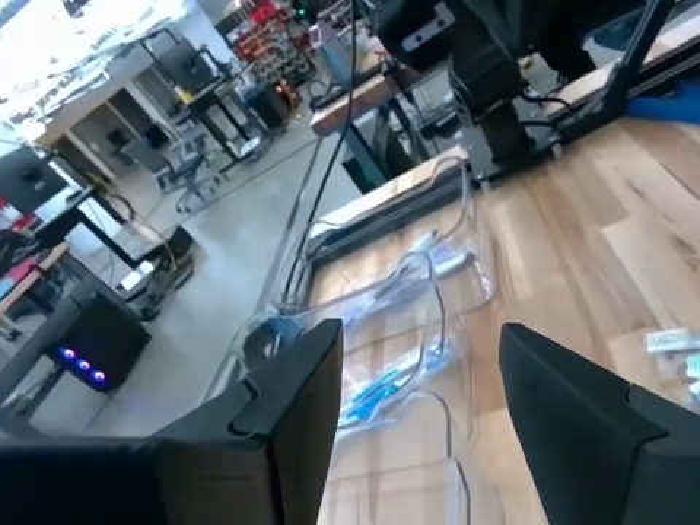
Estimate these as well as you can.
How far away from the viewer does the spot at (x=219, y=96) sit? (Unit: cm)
Roughly 559.6 cm.
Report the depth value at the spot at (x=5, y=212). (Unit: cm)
Roughly 380.1 cm.
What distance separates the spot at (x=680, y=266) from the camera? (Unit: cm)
Roughly 38.6 cm.
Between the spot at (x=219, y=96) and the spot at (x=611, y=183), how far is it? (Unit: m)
Roughly 5.685 m.
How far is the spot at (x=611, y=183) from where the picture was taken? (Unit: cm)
Roughly 52.0 cm.
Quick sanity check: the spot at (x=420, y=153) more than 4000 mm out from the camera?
No.
